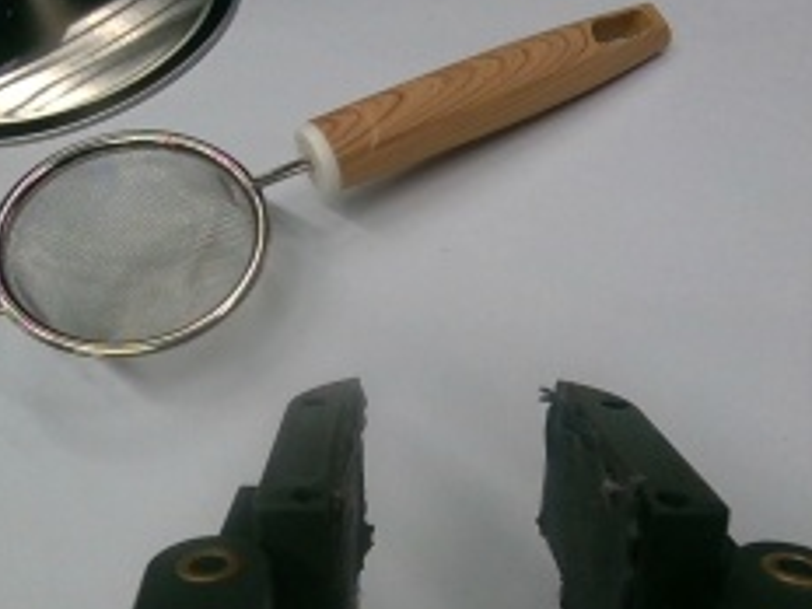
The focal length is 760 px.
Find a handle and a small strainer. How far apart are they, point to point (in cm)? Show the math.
Handle: at (439, 110), depth ≈ 20.7 cm
Small strainer: at (127, 246), depth ≈ 22.4 cm
Difference in the image plane ≈ 9.6 cm
Depth difference = 22.4 - 20.7 = 1.7 cm
Straight-line distance = sqrt(difference in the image plane^2 + depth difference^2) = sqrt(9.6^2 + 1.7^2) = 9.7 cm
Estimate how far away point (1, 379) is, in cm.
20.7
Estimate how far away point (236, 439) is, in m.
0.186
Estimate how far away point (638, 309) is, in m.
0.190
